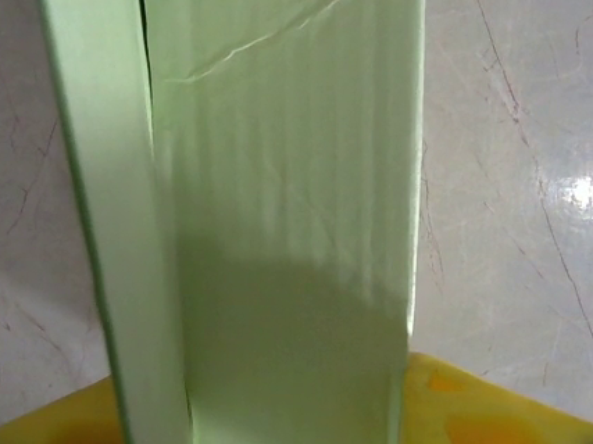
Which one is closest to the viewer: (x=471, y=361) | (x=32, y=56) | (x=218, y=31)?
(x=218, y=31)

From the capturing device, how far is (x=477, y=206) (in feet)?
0.594

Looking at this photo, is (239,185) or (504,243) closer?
(239,185)

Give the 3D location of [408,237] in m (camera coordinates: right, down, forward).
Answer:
(0.016, 0.002, 0.079)

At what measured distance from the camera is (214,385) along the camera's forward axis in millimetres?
84

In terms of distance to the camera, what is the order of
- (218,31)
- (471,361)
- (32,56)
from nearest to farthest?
(218,31) → (32,56) → (471,361)

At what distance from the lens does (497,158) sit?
17.7 centimetres

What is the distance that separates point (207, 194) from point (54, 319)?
0.454 ft

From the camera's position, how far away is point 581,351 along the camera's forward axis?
0.194 meters

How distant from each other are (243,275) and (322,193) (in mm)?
17

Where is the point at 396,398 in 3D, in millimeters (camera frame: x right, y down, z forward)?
(15, 27, 85)

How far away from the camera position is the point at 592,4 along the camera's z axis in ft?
0.544

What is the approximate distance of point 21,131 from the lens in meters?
0.174

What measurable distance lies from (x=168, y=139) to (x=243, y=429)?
0.150 feet

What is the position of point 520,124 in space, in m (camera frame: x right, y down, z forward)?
(0.072, -0.032, 0.175)

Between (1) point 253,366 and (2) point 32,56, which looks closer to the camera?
(1) point 253,366

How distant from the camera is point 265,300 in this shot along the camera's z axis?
0.081 meters

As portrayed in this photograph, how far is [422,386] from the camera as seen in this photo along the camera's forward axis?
0.265 ft

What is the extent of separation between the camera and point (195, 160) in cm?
7.6

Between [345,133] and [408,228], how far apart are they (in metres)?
0.016

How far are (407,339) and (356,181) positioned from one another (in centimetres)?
2.5
